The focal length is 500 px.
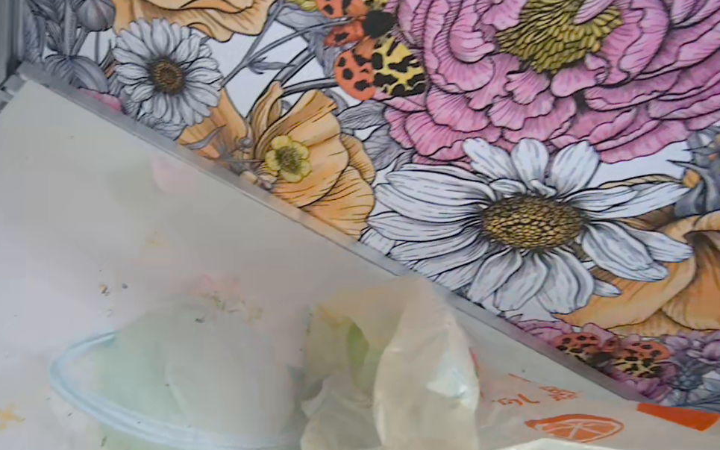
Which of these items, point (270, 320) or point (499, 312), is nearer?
point (270, 320)

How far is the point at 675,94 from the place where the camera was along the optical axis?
1.840ft

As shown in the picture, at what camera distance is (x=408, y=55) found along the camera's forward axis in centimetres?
54.1

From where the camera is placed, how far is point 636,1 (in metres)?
0.511

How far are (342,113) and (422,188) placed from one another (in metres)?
0.132

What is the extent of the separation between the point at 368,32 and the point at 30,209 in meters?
0.365

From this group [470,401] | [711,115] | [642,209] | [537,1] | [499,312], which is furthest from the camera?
[499,312]

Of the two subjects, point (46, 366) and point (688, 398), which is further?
point (688, 398)

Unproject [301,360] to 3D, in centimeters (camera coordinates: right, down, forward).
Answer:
(-6.3, 13.3, 52.2)

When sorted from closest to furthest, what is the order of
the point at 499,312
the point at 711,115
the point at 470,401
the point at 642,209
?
the point at 470,401 < the point at 711,115 < the point at 642,209 < the point at 499,312

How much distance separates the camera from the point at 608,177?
61.9cm

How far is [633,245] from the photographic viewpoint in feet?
2.222

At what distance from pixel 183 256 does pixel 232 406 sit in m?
0.159

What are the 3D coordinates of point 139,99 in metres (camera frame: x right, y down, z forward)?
(-0.266, -0.144, 0.585)

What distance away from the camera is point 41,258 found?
16.31 inches

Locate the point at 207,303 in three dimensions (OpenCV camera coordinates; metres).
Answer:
(-0.156, 0.074, 0.494)

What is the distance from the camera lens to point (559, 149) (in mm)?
601

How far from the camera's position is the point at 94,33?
53.4 centimetres

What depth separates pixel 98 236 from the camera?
461 millimetres

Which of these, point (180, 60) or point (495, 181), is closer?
point (180, 60)

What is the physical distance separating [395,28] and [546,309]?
1.389 feet

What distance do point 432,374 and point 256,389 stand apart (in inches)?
9.11

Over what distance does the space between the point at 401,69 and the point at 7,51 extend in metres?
0.439
